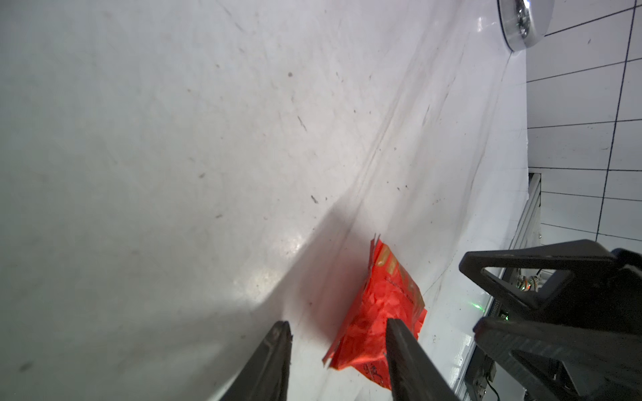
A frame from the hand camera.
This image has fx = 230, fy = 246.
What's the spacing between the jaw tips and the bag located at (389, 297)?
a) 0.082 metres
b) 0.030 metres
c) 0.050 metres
b
